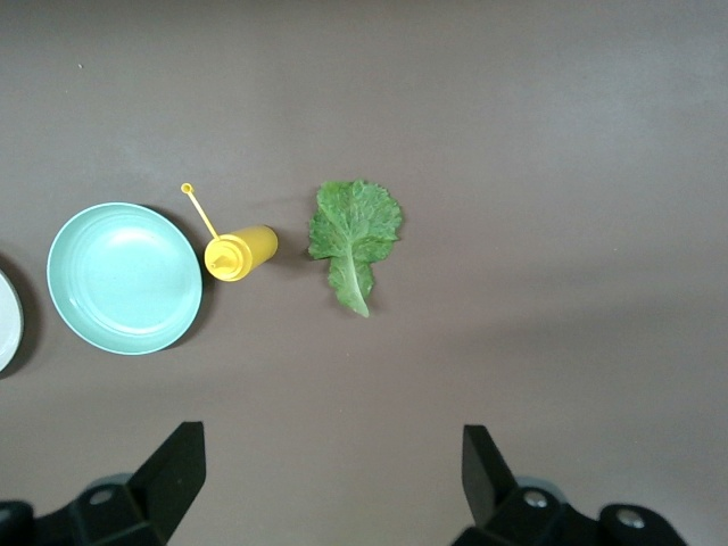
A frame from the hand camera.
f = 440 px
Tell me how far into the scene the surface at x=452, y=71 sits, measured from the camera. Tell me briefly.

It's roughly 54.0 cm from the lens.

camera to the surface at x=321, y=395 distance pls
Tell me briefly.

The camera is 61.3 cm from the surface at x=321, y=395.

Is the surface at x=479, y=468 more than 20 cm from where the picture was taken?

Nope.

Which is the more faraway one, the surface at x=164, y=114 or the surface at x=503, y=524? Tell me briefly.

That's the surface at x=164, y=114.

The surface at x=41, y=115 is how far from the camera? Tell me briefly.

Around 54.9 cm.

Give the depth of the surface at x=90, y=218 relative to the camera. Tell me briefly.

That's 55.4 cm.

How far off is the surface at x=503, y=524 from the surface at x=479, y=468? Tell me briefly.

2.9 cm or so.

